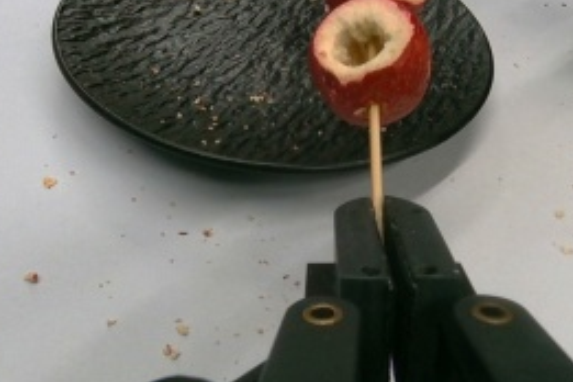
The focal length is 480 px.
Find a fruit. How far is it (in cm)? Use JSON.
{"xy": [369, 45], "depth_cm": 10.0}
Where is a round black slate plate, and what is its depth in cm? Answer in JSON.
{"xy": [183, 51], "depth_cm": 22.6}
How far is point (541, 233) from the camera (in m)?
0.20
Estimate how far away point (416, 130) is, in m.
0.20
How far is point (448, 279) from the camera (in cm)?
7.5
